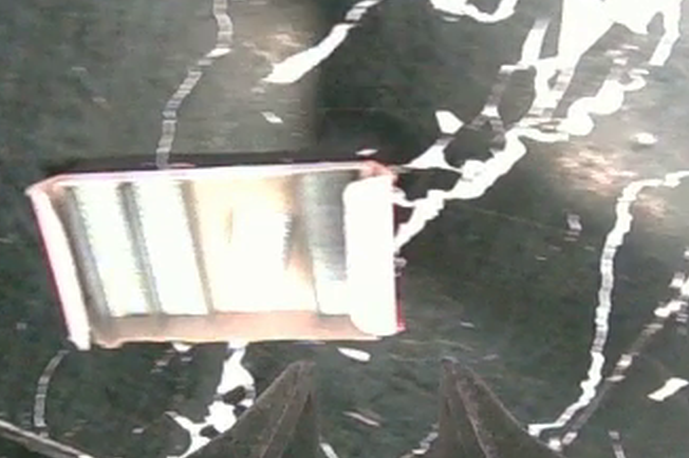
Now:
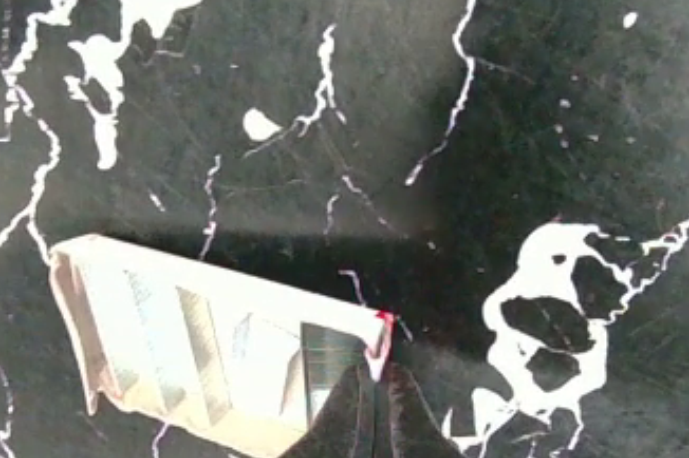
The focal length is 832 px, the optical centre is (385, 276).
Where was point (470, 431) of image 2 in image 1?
[555, 52]
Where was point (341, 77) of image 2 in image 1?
out of view
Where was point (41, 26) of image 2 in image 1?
out of view
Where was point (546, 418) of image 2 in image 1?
[643, 29]
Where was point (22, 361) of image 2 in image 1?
out of view
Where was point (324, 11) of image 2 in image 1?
out of view
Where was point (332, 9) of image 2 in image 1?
out of view
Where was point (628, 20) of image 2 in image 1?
out of view
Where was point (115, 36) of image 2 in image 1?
out of view
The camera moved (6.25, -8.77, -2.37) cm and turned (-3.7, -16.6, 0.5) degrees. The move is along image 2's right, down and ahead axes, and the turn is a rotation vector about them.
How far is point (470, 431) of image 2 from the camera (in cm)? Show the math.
In image 1: (555, 52)
Lens distortion: small
Without the rotation = (555, 52) rotated by (3.7, 16.6, -0.5) degrees = (835, -39)
Shift in y = -39 - 431 = -470 px
Pixels from centre = -39 - 276 = -315 px
Depth = (focal length * move down - pixels from centre * move ahead) / shift = (832 * (-8.77) - (-315) * (-2.37)) / (-470) = (-7296.64 - 746.55) / (-470) = -8043.19 / (-470) = 17.1 cm
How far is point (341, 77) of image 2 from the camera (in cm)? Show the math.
In image 1: out of view, so can't triangulate
Depth by eye ≈ 13.6 cm
